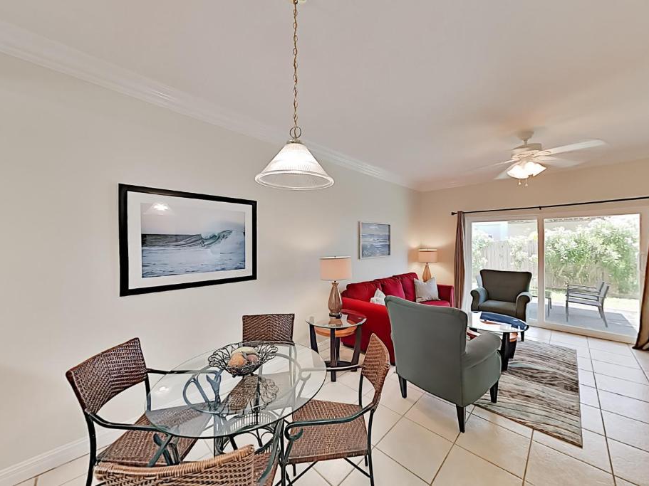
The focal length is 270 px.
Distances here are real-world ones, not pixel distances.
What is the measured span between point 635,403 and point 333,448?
9.62 feet

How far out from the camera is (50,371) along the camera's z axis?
181 cm

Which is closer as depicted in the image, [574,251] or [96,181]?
[96,181]

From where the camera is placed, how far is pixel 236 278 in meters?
2.68

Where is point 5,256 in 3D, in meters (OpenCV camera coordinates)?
(-1.86, 0.08, 1.69)

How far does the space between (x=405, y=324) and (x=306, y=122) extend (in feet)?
7.15

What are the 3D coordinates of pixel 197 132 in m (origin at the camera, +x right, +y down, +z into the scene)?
(-1.11, -0.98, 2.45)

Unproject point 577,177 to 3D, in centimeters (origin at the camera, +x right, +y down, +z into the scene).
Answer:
(389, -100, 387)

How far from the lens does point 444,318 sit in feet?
6.31

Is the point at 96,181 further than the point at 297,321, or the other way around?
the point at 297,321

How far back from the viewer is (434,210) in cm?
545

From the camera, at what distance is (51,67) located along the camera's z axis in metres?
1.82

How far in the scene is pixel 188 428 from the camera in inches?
50.7

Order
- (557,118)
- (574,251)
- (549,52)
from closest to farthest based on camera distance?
(549,52) < (557,118) < (574,251)

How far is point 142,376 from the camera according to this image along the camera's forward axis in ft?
5.75

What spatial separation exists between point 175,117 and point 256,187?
892mm

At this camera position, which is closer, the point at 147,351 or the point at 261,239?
the point at 147,351

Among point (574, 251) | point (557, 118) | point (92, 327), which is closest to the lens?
point (92, 327)

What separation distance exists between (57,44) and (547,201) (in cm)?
581

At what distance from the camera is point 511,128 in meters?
2.74

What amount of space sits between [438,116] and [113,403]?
3.60 metres

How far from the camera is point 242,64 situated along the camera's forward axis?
6.21ft

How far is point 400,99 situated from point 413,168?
2.27 metres
